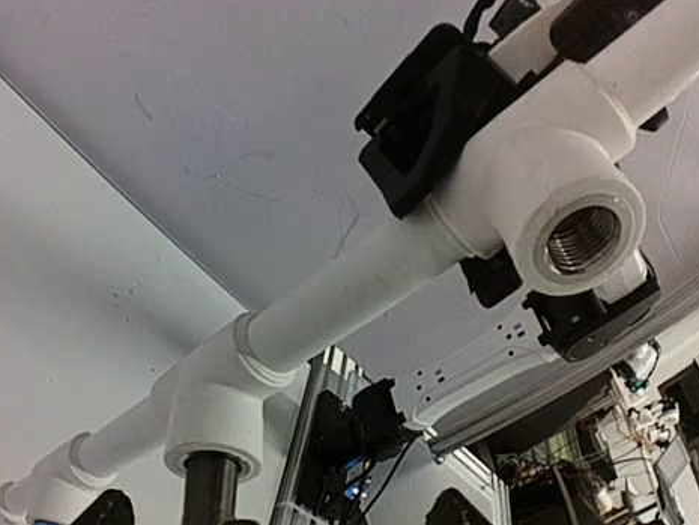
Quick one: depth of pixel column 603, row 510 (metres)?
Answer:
Measured from the camera, pixel column 603, row 510 is 2.670 metres away.
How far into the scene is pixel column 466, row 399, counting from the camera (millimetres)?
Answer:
The camera sees pixel column 466, row 399 at a depth of 564 millimetres.
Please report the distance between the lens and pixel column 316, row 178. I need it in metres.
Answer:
In camera coordinates, pixel column 316, row 178 has a depth of 0.670 metres.
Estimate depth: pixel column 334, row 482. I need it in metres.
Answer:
Looking through the camera, pixel column 334, row 482 is about 0.628 metres away.
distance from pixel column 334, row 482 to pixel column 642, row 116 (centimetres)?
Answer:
In the real scene, pixel column 334, row 482 and pixel column 642, row 116 are separated by 60.7 centimetres, point to point.
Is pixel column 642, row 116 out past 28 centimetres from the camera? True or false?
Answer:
false
